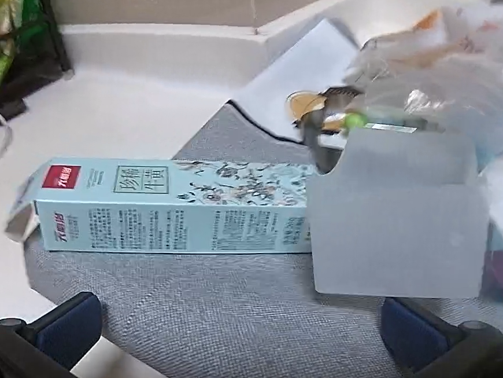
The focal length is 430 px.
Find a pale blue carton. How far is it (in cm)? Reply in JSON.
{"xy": [87, 204], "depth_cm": 17.0}
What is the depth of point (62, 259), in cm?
18.4
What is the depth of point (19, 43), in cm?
44.4
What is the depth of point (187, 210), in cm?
17.8
